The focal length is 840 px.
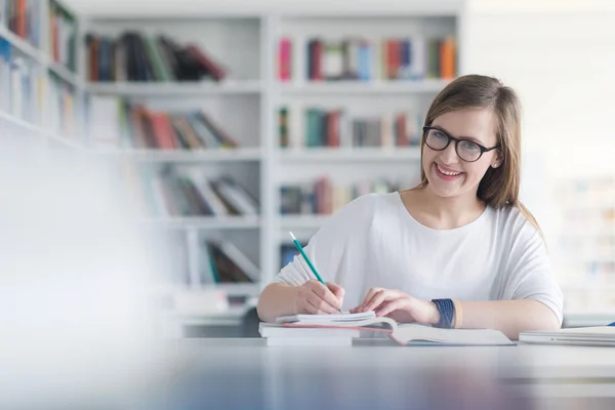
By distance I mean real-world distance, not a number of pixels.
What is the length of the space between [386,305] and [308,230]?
359cm

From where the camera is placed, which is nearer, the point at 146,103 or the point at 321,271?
the point at 321,271

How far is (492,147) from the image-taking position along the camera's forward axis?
5.34ft

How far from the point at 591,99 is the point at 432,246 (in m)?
6.09

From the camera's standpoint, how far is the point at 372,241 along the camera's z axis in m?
1.72

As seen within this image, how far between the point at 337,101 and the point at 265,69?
479 millimetres

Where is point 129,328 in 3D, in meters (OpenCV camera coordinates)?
(-0.24, 0.16, 1.11)

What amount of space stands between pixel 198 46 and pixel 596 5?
311cm

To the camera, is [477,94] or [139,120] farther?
[139,120]

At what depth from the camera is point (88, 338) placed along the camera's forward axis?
96cm

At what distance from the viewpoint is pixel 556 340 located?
1.27m

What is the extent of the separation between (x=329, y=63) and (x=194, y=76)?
2.60ft

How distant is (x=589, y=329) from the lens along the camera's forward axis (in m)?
1.32

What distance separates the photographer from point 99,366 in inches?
33.4

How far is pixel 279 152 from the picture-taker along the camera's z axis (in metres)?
4.86

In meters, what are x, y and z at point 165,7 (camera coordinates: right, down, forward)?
(-0.82, -1.14, 4.85)

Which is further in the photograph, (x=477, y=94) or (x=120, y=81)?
(x=120, y=81)

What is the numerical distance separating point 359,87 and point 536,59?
2739mm

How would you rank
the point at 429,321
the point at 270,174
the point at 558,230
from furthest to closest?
1. the point at 558,230
2. the point at 270,174
3. the point at 429,321

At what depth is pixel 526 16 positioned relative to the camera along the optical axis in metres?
6.63

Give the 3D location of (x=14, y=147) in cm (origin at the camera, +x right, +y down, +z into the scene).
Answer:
(-135, -27, 387)

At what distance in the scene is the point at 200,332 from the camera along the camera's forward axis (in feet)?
11.5

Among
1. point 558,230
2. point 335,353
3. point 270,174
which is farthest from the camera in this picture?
point 558,230
